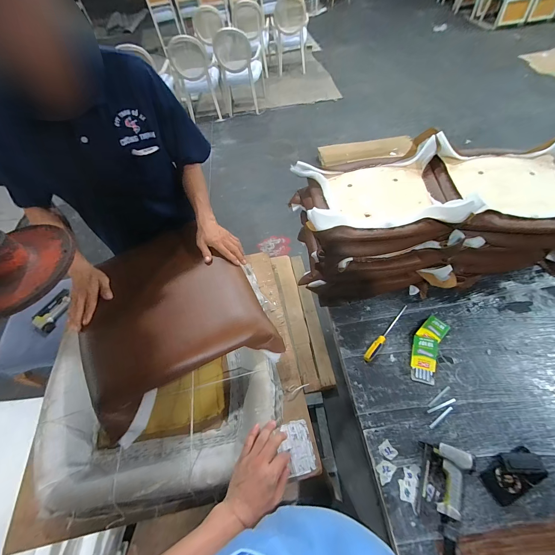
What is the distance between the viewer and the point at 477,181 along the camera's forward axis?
0.991 meters

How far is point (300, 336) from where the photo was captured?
1.695m

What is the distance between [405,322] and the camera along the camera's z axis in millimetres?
993

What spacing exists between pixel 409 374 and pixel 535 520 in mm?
429

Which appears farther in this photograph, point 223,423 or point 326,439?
point 326,439

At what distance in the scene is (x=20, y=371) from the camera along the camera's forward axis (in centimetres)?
117.6

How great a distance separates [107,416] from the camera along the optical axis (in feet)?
1.788

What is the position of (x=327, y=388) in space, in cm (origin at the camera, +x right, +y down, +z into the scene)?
(28.6, 63.6, 150.2)

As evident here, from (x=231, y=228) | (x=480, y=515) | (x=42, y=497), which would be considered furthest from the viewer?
(x=231, y=228)

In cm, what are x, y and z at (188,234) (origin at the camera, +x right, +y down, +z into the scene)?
(-28.3, -13.5, 83.2)

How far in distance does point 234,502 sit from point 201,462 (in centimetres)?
12.1

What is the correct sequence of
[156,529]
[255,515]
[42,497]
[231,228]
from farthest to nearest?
1. [231,228]
2. [156,529]
3. [42,497]
4. [255,515]

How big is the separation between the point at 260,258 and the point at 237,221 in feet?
5.421

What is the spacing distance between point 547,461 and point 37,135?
4.924 feet

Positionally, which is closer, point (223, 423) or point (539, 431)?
point (223, 423)

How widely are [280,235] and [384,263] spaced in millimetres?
1450

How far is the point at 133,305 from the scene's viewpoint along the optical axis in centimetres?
67.4

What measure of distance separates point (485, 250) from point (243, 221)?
72.74 inches

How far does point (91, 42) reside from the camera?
0.511m

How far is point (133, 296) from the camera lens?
690mm

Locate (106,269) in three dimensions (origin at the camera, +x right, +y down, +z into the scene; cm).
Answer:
(-47.9, -2.2, 73.4)

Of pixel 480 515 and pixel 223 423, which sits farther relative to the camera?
pixel 480 515

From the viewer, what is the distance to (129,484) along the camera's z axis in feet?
1.680
